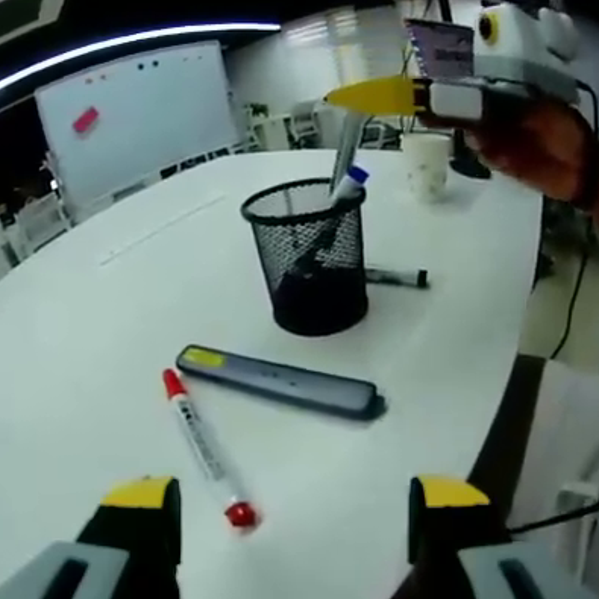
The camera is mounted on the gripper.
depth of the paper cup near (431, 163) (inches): 15
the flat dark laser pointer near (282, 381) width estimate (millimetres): 25
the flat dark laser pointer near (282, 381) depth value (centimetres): 20
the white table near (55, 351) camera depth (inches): 12
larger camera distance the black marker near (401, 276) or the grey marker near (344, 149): black marker
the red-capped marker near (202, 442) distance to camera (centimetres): 17
